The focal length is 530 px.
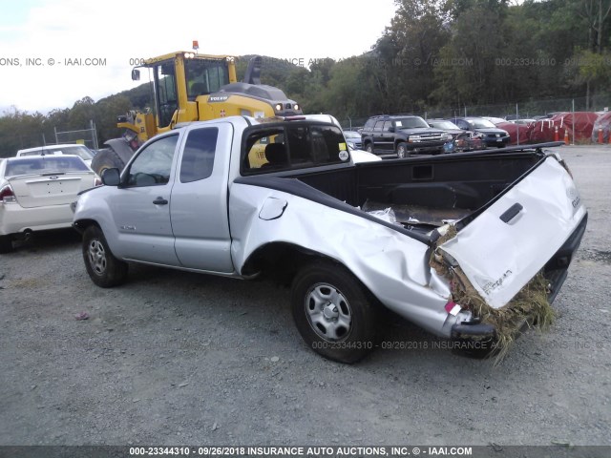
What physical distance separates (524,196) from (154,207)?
3467 mm

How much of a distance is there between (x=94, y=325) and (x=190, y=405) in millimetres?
2050

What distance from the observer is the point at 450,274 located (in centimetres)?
326

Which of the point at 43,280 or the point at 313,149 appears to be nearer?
the point at 313,149

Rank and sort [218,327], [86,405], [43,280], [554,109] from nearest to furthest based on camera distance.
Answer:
[86,405]
[218,327]
[43,280]
[554,109]

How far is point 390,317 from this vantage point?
3.98 metres

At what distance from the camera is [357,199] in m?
5.80

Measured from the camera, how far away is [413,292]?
131 inches

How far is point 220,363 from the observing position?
4199mm

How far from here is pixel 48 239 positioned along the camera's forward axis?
9805 millimetres

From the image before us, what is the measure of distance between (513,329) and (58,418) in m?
3.03

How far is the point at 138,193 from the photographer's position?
18.2 feet

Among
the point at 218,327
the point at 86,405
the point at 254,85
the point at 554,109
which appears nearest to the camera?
the point at 86,405

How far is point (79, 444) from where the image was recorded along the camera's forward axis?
3236mm

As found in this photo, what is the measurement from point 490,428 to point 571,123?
84.5ft

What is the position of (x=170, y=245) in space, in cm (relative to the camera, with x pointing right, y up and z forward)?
(-133, -16, 523)

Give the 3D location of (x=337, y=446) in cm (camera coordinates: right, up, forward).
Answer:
(19, -126, 307)

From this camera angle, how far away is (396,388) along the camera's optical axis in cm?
365

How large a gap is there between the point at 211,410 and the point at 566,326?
9.57 ft

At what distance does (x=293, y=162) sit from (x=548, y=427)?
324 cm

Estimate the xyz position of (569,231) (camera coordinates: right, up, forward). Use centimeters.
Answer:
(194, -2, 389)

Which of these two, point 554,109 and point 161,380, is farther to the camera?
point 554,109
